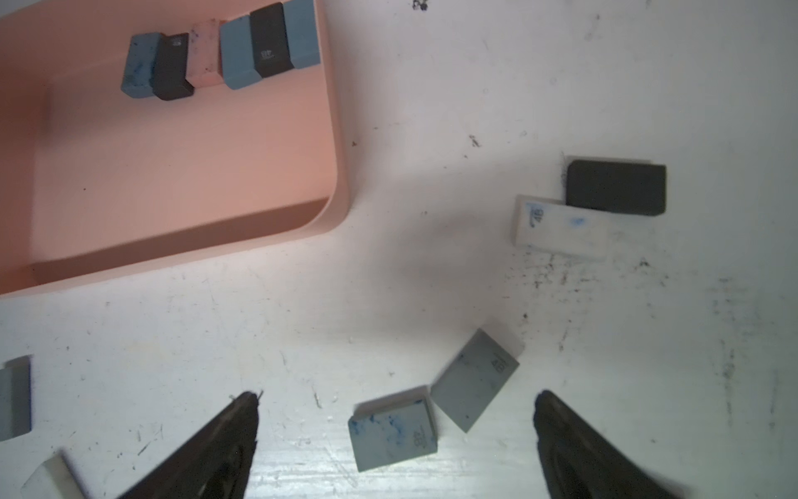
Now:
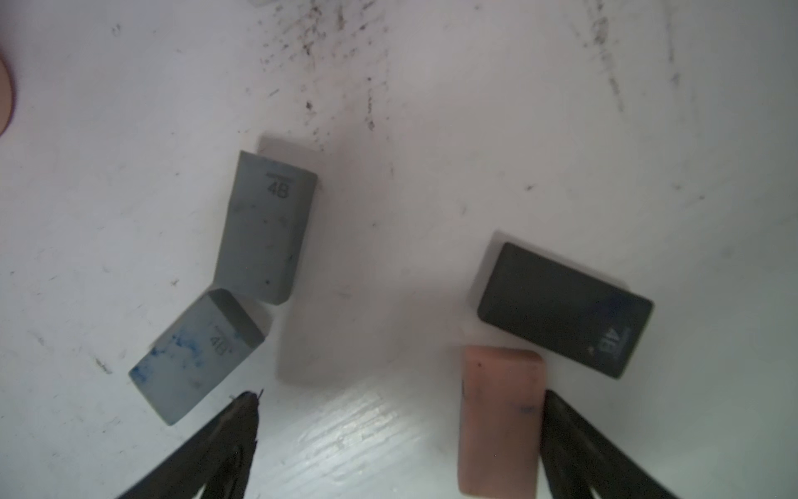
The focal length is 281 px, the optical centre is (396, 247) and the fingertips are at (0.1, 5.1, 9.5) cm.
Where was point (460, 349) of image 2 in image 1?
out of view
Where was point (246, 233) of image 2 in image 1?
[465, 380]
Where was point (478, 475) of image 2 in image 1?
out of view
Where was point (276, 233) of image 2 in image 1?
[485, 390]
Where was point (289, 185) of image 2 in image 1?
[505, 366]
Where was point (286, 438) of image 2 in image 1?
out of view
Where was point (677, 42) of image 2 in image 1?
[778, 404]
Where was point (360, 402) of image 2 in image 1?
out of view
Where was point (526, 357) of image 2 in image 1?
out of view
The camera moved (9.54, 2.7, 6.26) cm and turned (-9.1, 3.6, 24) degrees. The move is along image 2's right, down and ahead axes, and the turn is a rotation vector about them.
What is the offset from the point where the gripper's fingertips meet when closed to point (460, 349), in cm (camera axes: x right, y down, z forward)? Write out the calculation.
Same point in image 1: out of view, so can't triangulate
Depth by eye: about 9.9 cm
Right of the camera: about 2.2 cm
Down from the camera: about 3.3 cm
From the fingertips = (right, down, depth) - fingertips = (2.2, 3.3, 9.9) - (0.1, 5.1, 9.5) = (2.1, -1.8, 0.4) cm
Between the fingers? maybe
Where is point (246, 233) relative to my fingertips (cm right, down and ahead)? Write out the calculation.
Same point in image 1: (465, 380)
Lens distortion: small
With the camera's turn undone = (465, 380) rotated by (9.1, -3.6, -24) degrees = (480, 296)
Disparity in x = 480 - 246 = 234 px
Pixels from centre = 480 - 396 = 84 px
Depth = (focal length * move right - pixels from centre * move ahead) / disparity = (281 * 9.54 - 84 * 6.26) / 234 = (2680.74 - 525.84) / 234 = 2154.9 / 234 = 9.2 cm
Right of the camera = (x - centre x) * depth / focal length = (246 - 396) * 9.2 / 281 = -4.9 cm
Down from the camera = (y - centre y) * depth / focal length = (233 - 247) * 9.2 / 281 = -0.5 cm
From the fingertips = (right, down, depth) - fingertips = (-4.9, -0.5, 9.2) - (0.1, 5.1, 9.5) = (-5.0, -5.6, -0.3) cm
Between the fingers? no
